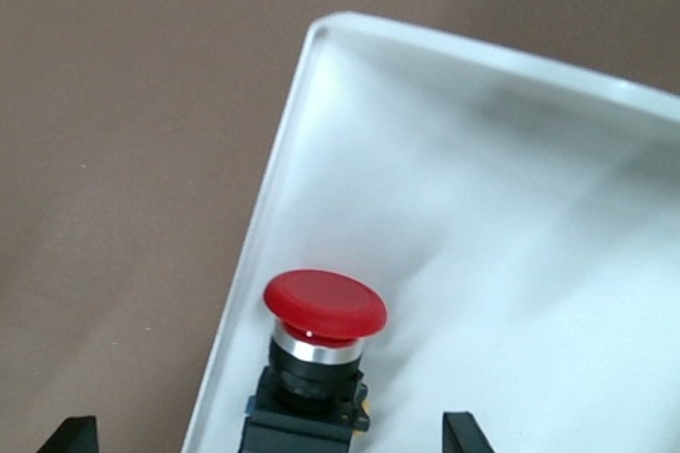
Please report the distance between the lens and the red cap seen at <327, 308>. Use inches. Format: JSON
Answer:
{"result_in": 7.0}
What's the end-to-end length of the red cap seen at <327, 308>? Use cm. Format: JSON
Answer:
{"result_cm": 3.8}
